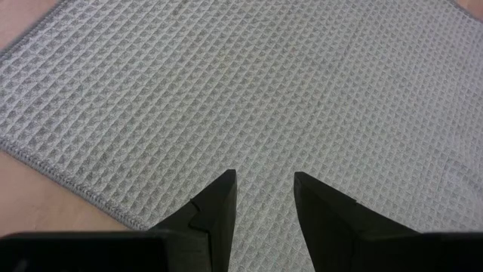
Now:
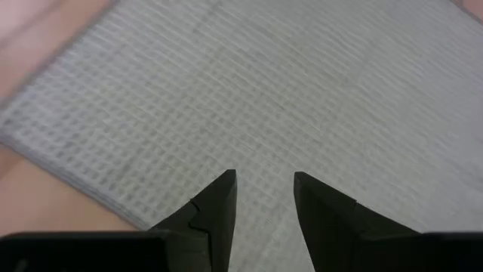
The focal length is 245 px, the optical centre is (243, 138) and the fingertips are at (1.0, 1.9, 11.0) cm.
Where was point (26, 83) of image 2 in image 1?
out of view
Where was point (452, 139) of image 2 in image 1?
[432, 126]
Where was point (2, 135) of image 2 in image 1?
out of view
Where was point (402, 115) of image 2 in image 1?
[384, 102]
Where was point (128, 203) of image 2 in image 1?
[107, 194]
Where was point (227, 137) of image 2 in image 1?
[209, 125]
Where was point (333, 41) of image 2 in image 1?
[316, 24]
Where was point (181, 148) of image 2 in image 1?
[161, 136]
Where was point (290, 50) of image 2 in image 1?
[272, 33]
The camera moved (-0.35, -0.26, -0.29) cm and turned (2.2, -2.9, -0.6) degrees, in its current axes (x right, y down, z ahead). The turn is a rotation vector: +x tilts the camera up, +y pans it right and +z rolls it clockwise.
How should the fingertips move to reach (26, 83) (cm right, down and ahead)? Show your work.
Match in image 1: out of view, so can't triangulate
Depth by eye ≈ 16.4 cm
Right of the camera ≈ -14.8 cm
Down from the camera ≈ -3.8 cm
Offset = (right, down, depth) − fingertips = (-14.8, -3.8, 16.4) − (1.0, 1.9, 11.0) = (-15.8, -5.7, 5.4) cm
If I closed now, would that point be between the fingertips? no
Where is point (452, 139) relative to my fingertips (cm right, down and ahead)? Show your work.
Match in image 1: (432, 126)
Lens distortion: small
Corrected for the turn = (432, 126) rotated by (-2.2, 2.9, 0.6) degrees = (452, 137)
Disparity in y = 137 − 139 = -2 px, too small to triangulate
Depth by eye ≈ 21.4 cm
Right of the camera ≈ 18.5 cm
Down from the camera ≈ 0.0 cm
Offset = (right, down, depth) − fingertips = (18.5, 0.0, 21.4) − (1.0, 1.9, 11.0) = (17.5, -1.9, 10.4) cm
If I closed now, would that point be between the fingertips? no
